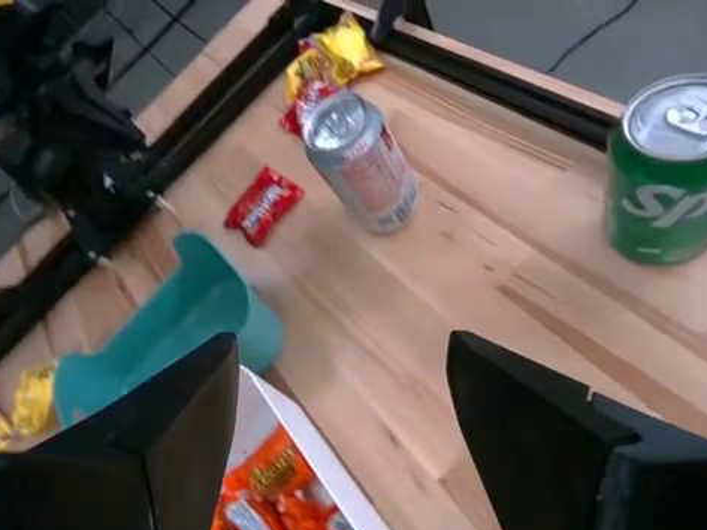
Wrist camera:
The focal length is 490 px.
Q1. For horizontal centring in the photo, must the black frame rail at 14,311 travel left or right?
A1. Right

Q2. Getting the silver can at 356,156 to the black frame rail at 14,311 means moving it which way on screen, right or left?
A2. Left

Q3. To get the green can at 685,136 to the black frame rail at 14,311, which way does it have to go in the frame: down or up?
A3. Down

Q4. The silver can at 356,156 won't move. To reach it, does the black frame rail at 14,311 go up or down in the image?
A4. Up

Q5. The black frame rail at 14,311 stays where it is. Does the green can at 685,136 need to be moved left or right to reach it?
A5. Left

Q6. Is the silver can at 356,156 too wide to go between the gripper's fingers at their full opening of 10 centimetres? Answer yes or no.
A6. No

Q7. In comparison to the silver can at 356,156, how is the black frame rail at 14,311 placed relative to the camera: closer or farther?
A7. Farther

